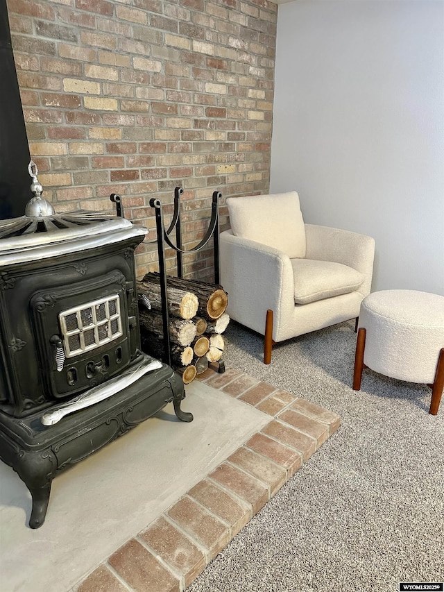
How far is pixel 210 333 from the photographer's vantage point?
7.31 ft

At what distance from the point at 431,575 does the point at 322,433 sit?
63 cm

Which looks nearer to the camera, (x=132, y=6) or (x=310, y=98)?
(x=132, y=6)

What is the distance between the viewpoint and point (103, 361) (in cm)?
161

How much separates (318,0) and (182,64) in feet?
3.91

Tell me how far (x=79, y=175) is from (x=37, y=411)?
1248 millimetres

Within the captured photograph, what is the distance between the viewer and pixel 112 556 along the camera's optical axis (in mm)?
1273

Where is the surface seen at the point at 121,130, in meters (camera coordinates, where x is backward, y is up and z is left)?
(-2.32, 0.91, 0.56)

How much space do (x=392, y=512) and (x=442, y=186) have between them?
2.07 metres

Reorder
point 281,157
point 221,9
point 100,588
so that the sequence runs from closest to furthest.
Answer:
point 100,588
point 221,9
point 281,157

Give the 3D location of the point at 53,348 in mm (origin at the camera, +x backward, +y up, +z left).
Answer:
(-1426, -176, 572)

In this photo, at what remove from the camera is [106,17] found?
6.96 feet

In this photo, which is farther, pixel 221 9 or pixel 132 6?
pixel 221 9

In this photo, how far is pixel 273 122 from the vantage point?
3.39 m

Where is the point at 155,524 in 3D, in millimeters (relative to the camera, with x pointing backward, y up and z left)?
(-1384, -750, 218)

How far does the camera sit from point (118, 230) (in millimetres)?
1563

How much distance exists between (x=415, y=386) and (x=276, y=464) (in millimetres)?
1066

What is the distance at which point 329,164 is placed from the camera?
3162 mm

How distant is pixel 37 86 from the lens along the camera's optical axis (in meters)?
1.93

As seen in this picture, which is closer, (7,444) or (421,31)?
(7,444)

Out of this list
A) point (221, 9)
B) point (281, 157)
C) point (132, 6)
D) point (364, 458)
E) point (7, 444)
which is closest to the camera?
point (7, 444)

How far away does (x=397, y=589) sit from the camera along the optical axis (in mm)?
1235

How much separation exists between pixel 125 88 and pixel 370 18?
170 centimetres
